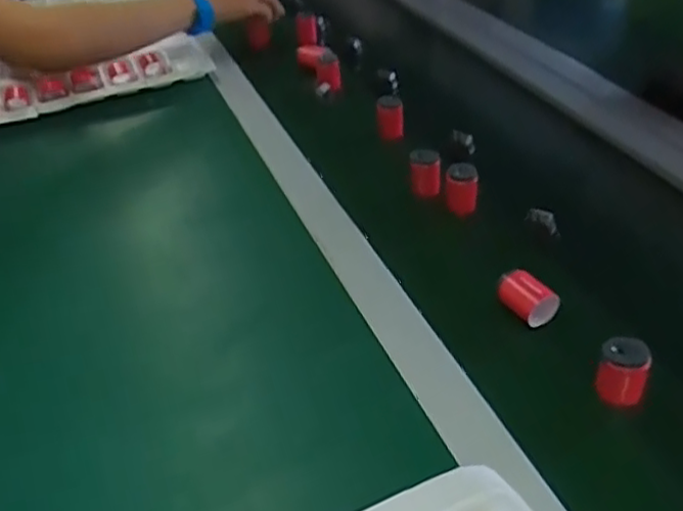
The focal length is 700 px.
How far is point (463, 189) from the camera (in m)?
0.656
